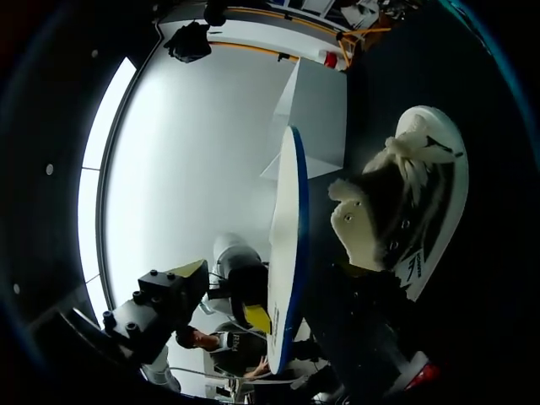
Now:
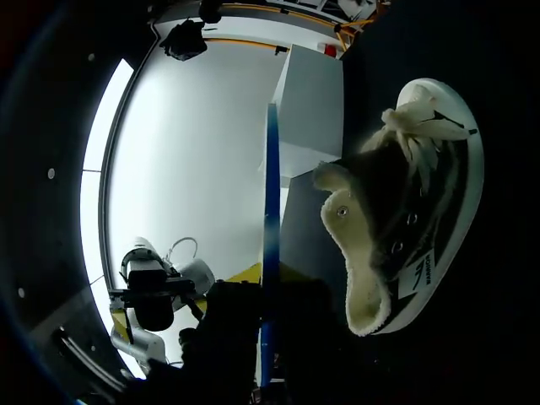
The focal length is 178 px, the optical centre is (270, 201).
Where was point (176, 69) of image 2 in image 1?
[179, 70]
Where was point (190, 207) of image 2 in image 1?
[189, 209]
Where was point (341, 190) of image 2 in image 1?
[349, 200]
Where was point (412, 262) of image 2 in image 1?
[405, 258]
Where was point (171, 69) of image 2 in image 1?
[174, 70]
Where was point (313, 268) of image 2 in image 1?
[315, 269]
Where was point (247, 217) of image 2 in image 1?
[246, 220]
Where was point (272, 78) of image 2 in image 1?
[273, 84]
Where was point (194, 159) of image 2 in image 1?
[194, 161]
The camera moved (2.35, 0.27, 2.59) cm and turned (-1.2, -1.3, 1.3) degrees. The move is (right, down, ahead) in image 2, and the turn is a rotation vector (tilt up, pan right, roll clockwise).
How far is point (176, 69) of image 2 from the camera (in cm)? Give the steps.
Match in image 1: (179, 70)
Lens distortion: too large to triangulate
Estimated depth ≈ 134.5 cm
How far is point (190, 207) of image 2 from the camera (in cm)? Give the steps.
Match in image 1: (189, 209)
Lens distortion: too large to triangulate
Estimated depth ≈ 150.8 cm
